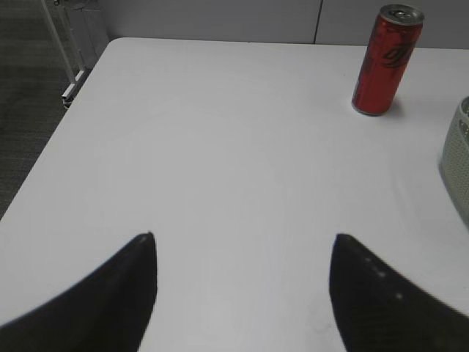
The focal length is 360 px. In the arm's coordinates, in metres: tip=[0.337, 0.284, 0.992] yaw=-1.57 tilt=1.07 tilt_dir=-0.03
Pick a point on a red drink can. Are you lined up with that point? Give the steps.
Red drink can: pixel (385, 60)
Where the gripper would land, going straight down: below the picture
Gap right in the picture ≈ 0.196 m
Gap up in the picture ≈ 0.360 m
Picture right, in the arm's axes = (cos(yaw), sin(yaw)) = (cos(-1.57), sin(-1.57)) = (0.001, -1.000)
Picture up, in the arm's axes = (-sin(yaw), cos(yaw)) = (1.000, 0.001)
Move = gap right × picture right + gap up × picture up = 0.196 × (0.001, -1.000) + 0.360 × (1.000, 0.001) = (0.360, -0.196) m
New position = tip + move = (0.337, 0.284) + (0.360, -0.196) = (0.697, 0.088) m
Length of the move = √(0.360² + (-0.196)²) = 0.410 m
Lined up (within 0.02 m)? 0.410 ≥ 0.02, so no
